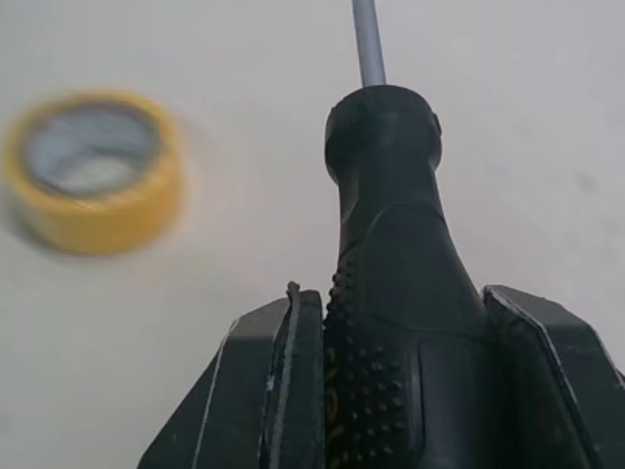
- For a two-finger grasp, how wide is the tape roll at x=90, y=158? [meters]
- That'd be about 0.045 meters.
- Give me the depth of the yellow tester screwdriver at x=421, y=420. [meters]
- Maybe 0.071 meters.
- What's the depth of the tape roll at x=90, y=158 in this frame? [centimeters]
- It's roughly 17.5 centimeters from the lens.
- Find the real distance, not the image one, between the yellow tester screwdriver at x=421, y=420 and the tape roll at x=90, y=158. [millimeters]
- They're about 143 millimeters apart.
